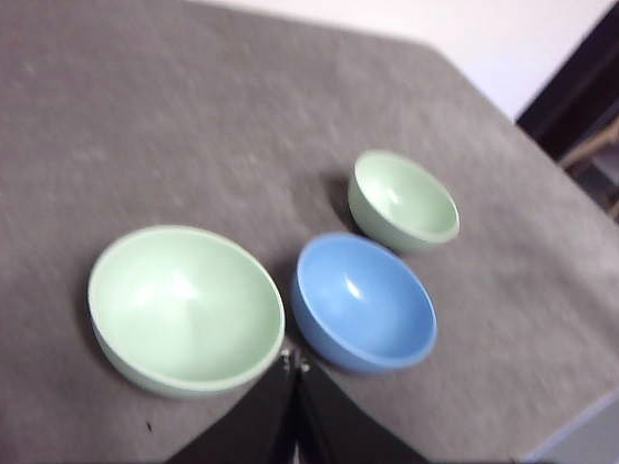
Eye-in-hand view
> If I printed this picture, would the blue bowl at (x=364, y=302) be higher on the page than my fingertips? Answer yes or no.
Yes.
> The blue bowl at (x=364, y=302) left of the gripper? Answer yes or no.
no
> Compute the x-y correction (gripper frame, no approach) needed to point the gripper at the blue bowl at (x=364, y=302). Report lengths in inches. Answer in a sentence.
Move 2.7 in to the right and 5.2 in down.
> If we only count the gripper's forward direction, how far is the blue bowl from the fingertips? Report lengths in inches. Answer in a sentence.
It's 13.1 in.
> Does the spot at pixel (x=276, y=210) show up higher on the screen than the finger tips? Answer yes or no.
Yes.
